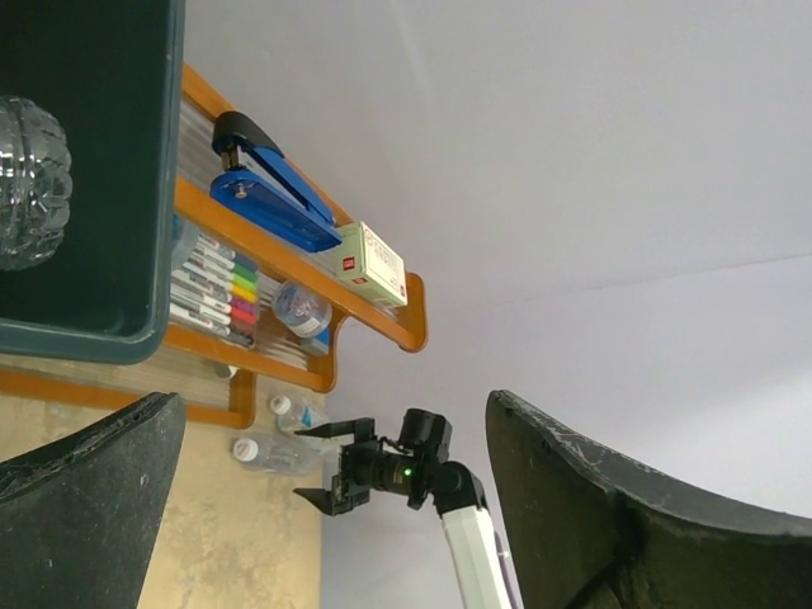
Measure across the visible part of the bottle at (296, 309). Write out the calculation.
True size ≈ 7.4 cm
Endpoints: (274, 298), (328, 326)
Apparent size = √((328 - 274)² + (326 - 298)²) = 61 px
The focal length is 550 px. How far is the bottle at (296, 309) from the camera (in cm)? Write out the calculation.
Depth = focal length · true size / apparent size = 550 · 7.4 / 61 = 66.7 cm
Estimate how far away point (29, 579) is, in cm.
7.8
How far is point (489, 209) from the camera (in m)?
0.695
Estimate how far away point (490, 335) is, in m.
1.025
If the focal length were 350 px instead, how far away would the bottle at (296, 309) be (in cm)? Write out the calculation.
Depth = focal length · true size / apparent size = 350 · 7.4 / 61 = 42.5 cm
